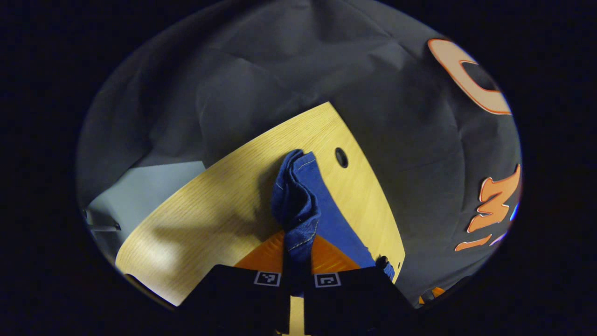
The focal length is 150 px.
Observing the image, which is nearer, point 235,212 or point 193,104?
point 235,212

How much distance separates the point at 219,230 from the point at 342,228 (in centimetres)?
19.8

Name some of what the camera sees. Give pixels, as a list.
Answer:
- jeans (298,205)

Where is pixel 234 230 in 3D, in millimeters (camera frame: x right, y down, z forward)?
(-70, 76, 144)

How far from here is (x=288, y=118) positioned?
501 millimetres

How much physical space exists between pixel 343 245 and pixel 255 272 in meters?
0.215

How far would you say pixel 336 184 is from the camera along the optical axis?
0.308m

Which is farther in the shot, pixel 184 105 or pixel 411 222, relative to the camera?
pixel 411 222

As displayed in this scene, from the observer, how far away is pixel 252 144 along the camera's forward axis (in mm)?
201

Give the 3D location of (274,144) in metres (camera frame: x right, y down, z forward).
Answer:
(-0.037, -0.046, 0.228)

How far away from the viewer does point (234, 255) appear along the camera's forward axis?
130mm

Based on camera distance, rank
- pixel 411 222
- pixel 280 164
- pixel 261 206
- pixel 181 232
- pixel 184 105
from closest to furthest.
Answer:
pixel 181 232
pixel 261 206
pixel 280 164
pixel 184 105
pixel 411 222

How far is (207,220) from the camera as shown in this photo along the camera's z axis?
0.128m

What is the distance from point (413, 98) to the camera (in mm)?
255

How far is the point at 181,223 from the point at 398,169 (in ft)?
1.790

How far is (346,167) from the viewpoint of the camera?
361 millimetres

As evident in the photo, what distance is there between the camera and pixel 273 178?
206mm

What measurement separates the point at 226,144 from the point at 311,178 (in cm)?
51.9
